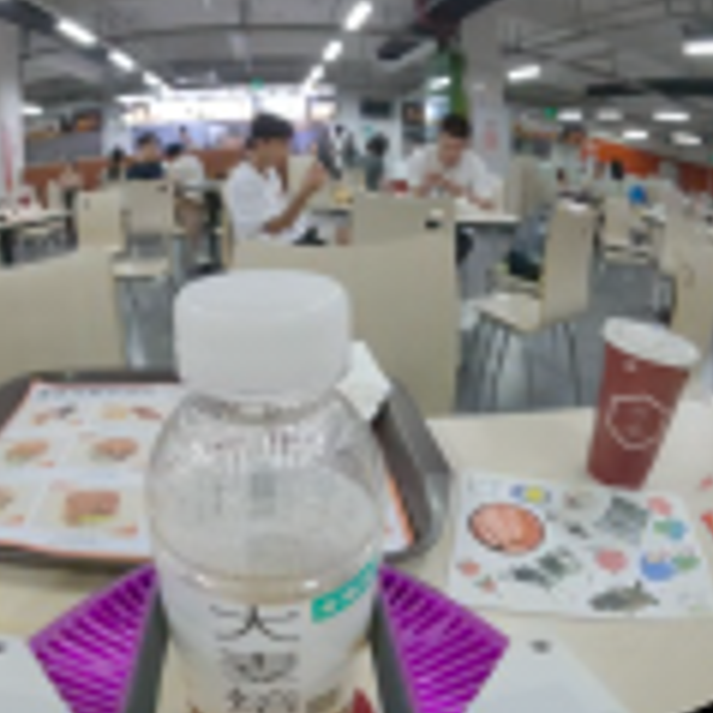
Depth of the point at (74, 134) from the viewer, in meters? I'd say 6.444 m.
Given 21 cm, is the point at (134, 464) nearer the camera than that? no
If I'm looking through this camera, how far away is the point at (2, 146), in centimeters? 547.6 cm from the camera.
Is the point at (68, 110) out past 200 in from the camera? yes
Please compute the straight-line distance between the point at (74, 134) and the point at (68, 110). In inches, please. I'd say 18.2 in.
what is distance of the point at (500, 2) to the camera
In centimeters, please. Around 526.6 cm.
